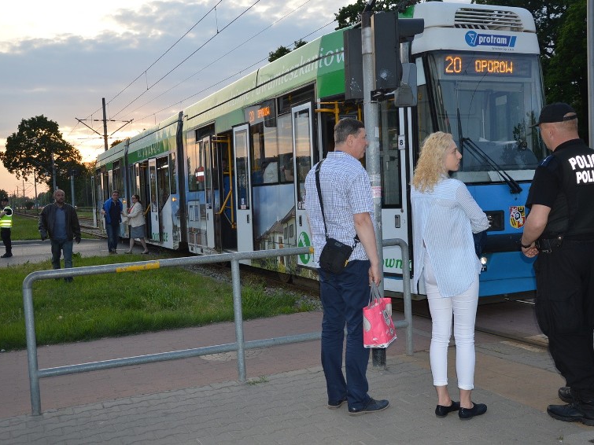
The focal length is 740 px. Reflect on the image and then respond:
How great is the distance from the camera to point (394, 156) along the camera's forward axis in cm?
845

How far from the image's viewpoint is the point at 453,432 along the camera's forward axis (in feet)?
14.9

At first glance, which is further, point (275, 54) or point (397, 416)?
point (275, 54)

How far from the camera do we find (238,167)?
1273 centimetres

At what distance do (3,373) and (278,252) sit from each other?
306 centimetres

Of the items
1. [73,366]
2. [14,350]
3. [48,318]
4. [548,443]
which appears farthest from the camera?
[48,318]

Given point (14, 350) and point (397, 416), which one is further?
point (14, 350)

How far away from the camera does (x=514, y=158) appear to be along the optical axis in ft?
27.3

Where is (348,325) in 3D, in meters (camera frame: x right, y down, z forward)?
(0.35, 0.70, 5.01)

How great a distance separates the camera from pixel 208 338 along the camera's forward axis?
8278 mm

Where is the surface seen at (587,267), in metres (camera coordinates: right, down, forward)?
(1.82, 0.28, 4.59)

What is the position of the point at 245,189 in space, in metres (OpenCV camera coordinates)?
(-0.86, -0.57, 12.43)

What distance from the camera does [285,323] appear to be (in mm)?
8885

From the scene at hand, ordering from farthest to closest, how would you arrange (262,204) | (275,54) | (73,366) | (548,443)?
(275,54) > (262,204) > (73,366) > (548,443)

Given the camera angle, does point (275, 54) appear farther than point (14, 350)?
Yes

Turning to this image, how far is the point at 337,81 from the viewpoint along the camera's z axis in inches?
365

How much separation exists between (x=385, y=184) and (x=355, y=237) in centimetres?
375

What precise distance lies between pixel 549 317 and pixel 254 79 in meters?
8.45

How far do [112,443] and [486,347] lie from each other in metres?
3.87

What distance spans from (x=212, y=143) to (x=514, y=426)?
410 inches

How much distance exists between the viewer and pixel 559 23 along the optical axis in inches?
1666

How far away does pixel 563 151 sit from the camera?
15.1 feet

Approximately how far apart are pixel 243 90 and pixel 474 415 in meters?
8.87
